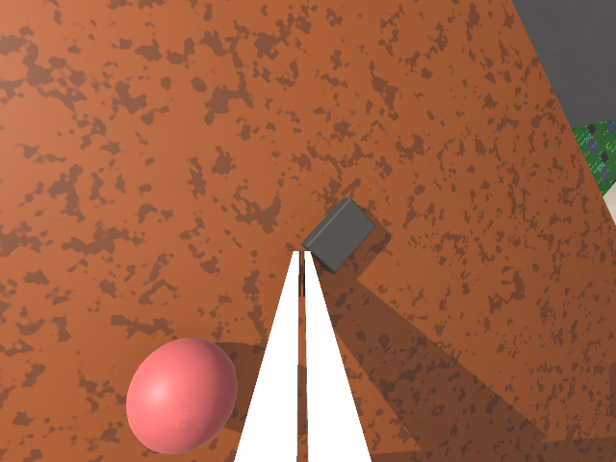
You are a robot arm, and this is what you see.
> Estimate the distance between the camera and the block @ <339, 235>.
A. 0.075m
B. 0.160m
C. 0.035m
B
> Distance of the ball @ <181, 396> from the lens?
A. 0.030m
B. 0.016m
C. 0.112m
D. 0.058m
C
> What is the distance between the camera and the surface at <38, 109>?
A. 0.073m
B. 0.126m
B
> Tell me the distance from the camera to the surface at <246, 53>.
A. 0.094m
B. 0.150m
B
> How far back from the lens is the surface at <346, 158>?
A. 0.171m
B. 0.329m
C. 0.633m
A
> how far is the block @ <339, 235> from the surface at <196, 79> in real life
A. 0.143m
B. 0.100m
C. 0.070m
B
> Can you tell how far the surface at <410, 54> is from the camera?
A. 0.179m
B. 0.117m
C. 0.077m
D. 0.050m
A
